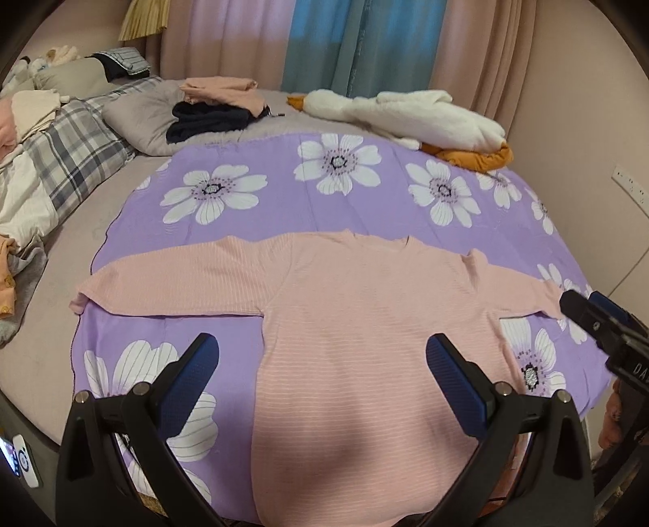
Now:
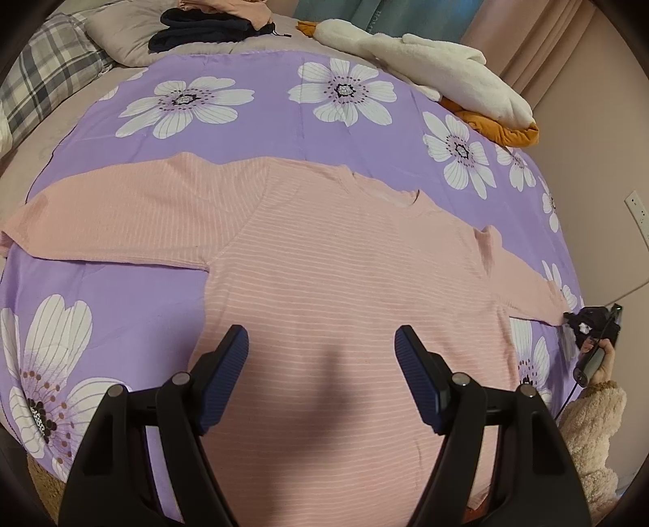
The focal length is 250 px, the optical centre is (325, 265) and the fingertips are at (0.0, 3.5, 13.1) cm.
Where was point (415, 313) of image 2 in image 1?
[411, 326]
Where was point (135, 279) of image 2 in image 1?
[211, 325]
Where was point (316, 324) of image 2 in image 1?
[339, 341]
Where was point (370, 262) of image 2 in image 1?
[373, 296]
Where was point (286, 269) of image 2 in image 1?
[315, 309]
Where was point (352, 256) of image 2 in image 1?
[360, 294]
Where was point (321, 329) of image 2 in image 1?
[343, 344]
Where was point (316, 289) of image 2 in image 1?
[337, 319]
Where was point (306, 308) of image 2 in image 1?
[331, 332]
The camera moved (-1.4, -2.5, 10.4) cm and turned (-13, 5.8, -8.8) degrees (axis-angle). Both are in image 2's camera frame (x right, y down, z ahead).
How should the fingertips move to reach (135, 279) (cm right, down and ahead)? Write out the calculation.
Match in image 1: (211, 325)
Lens distortion: too large to triangulate
Estimated depth ≈ 16.8 cm
Right of the camera ≈ -16.3 cm
Down from the camera ≈ 1.2 cm
Offset = (right, down, depth) - fingertips = (-16.3, 1.2, 16.8) - (0.0, 3.5, 13.1) = (-16.3, -2.3, 3.7) cm
Between the fingers? no
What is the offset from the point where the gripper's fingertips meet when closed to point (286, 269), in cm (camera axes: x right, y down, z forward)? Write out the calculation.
Match in image 1: (315, 309)
Lens distortion: small
Without the rotation = (315, 309) rotated by (13, -5.8, 8.8) degrees = (287, 248)
Disparity in y = 248 - 269 = -21 px
Pixels from centre = 248 - 265 = -17 px
Depth = (focal length * move down - pixels from centre * move ahead) / disparity = (250 * (-2.5) - (-17) * 10.4) / (-21) = (-625 - (-176.8)) / (-21) = -448.2 / (-21) = 21.3 cm
Right of the camera = (x - centre x) * depth / focal length = (286 - 325) * 21.3 / 250 = -3.3 cm
Down from the camera = (y - centre y) * depth / focal length = (269 - 265) * 21.3 / 250 = 0.3 cm
Offset = (right, down, depth) - fingertips = (-3.3, 0.3, 21.3) - (0.0, 3.5, 13.1) = (-3.3, -3.2, 8.2) cm
Between the fingers? no
